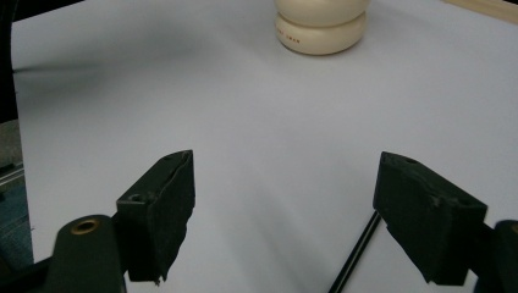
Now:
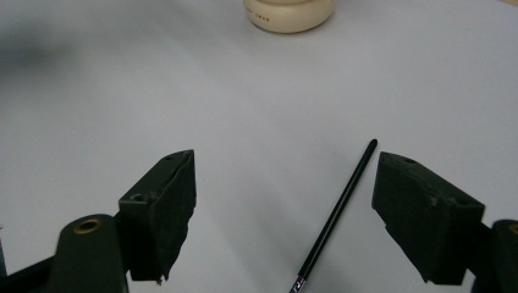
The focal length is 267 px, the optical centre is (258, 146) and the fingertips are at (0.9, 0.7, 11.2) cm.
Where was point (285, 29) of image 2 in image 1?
[314, 51]
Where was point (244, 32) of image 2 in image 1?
[274, 52]
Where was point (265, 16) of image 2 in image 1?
[296, 38]
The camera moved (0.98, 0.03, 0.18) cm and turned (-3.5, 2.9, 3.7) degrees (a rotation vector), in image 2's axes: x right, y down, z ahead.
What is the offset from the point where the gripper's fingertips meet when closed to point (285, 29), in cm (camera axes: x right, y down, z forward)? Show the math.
Match in image 1: (314, 51)
Lens distortion: small
Without the rotation = (314, 51) rotated by (3.5, -2.9, -3.7) degrees = (294, 30)
Disparity in x = 294 − 285 = 9 px, too small to triangulate
Depth by eye ≈ 27.8 cm
Right of the camera = (x − centre x) × depth ÷ focal length = (285 − 258) × 27.8 ÷ 267 = 2.8 cm
Down from the camera = (y − centre y) × depth ÷ focal length = (29 − 146) × 27.8 ÷ 267 = -12.2 cm
From the fingertips = (right, down, depth) − fingertips = (2.8, -12.2, 27.8) − (0.9, 0.7, 11.2) = (1.9, -12.9, 16.6) cm
Is that point where the fingertips would close? no
